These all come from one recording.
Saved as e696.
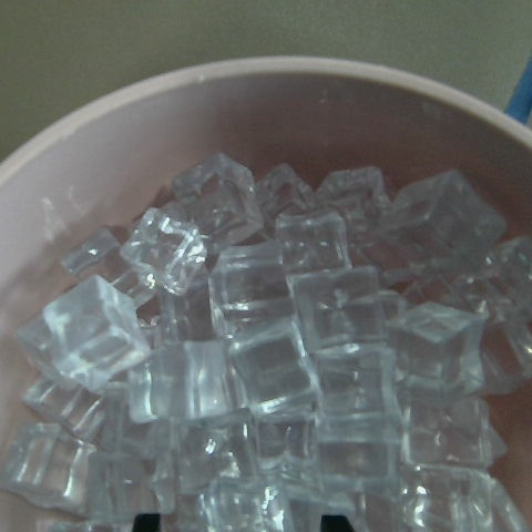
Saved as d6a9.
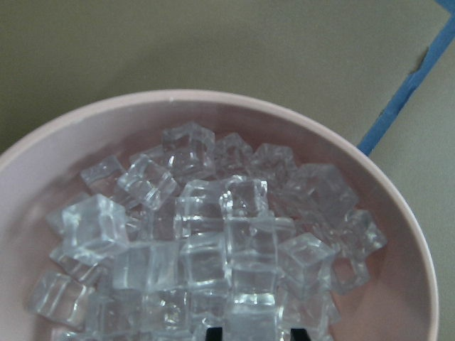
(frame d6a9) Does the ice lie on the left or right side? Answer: Left
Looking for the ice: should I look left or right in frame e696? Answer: Left
